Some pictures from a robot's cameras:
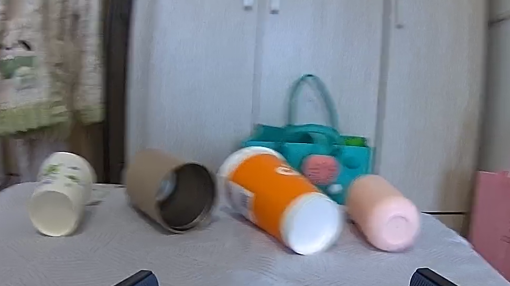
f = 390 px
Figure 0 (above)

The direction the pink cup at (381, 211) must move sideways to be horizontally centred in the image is left.
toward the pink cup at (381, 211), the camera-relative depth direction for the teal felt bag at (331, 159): closer
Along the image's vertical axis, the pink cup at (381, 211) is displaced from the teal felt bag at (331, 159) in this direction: down.
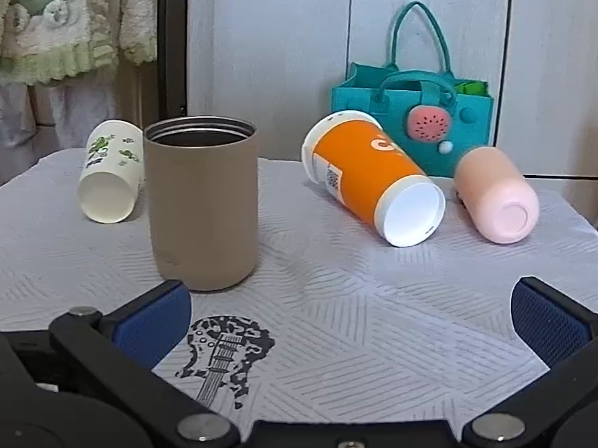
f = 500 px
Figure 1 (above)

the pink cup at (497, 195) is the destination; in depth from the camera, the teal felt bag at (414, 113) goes closer
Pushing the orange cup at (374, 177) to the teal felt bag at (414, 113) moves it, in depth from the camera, farther
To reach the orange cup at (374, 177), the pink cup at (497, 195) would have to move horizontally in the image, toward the left.
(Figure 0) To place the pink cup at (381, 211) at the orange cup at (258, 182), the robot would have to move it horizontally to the left in the image.
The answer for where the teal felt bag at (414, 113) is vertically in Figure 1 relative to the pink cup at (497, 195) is up.
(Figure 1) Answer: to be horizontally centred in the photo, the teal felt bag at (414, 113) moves left.
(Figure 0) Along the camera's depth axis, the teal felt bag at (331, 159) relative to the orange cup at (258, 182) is farther.
